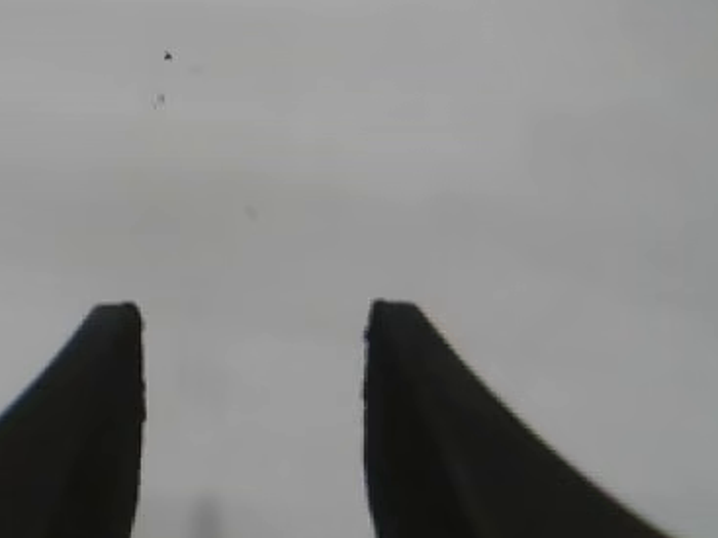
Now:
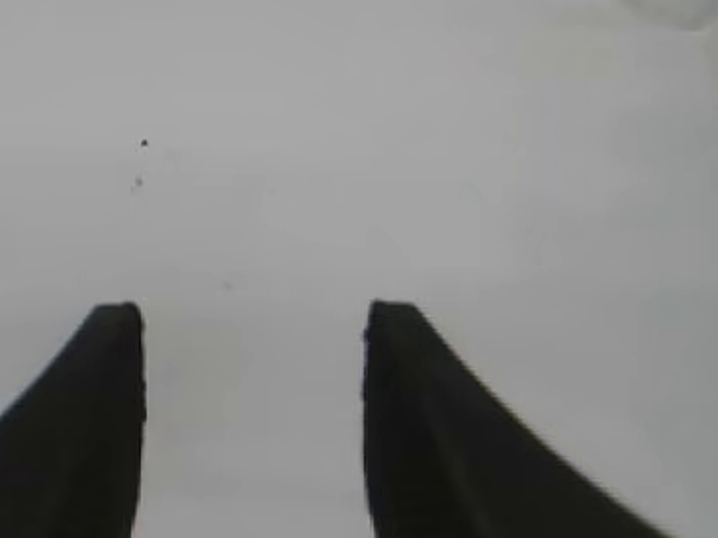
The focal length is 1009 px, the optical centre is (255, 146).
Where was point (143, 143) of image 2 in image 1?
[167, 58]
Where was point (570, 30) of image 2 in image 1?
out of view
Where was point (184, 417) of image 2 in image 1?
[201, 346]
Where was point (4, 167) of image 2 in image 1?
[21, 73]
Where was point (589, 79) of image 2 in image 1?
[643, 3]
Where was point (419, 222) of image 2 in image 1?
[452, 153]
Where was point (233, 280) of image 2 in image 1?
[256, 206]
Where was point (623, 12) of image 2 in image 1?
out of view
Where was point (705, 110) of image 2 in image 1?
out of view
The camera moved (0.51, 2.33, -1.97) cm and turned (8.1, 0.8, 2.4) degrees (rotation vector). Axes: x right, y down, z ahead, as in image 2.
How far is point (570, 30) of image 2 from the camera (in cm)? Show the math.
Same point in image 1: out of view, so can't triangulate
Depth ≈ 45.6 cm
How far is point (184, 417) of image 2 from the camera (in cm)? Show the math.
Same point in image 1: (201, 346)
Lens distortion: small
With the camera's turn undone = (201, 346) rotated by (-8.1, -0.8, -2.4) degrees = (196, 502)
Parallax in y = 502 − 417 = 85 px
Pixels from centre = 502 − 146 = 356 px
Depth = (focal length × move down − pixels from centre × move ahead) / parallax = (1009 × 2.33 − 356 × (-1.97)) / 85 = (2350.97 − (-701.32)) / 85 = 3052.29 / 85 = 35.9 cm
